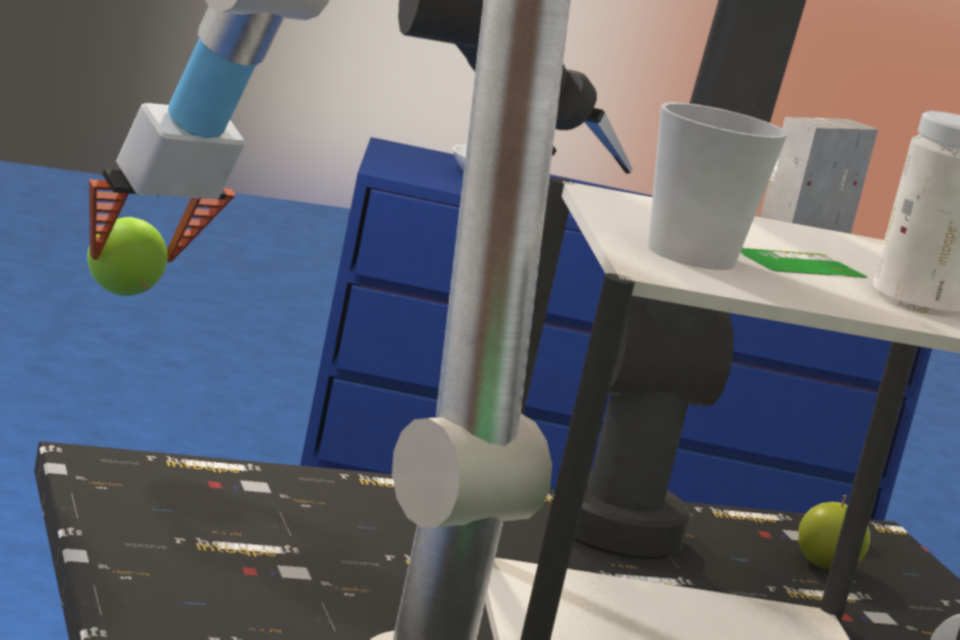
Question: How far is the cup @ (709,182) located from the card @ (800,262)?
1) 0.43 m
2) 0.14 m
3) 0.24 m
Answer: 2) 0.14 m

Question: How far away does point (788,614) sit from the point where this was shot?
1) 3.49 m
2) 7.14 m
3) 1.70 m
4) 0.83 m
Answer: 3) 1.70 m

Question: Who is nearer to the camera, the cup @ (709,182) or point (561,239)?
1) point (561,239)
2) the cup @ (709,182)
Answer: 2) the cup @ (709,182)

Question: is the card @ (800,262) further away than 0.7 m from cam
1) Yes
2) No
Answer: 1) Yes

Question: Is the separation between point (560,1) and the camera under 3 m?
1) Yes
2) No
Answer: 1) Yes

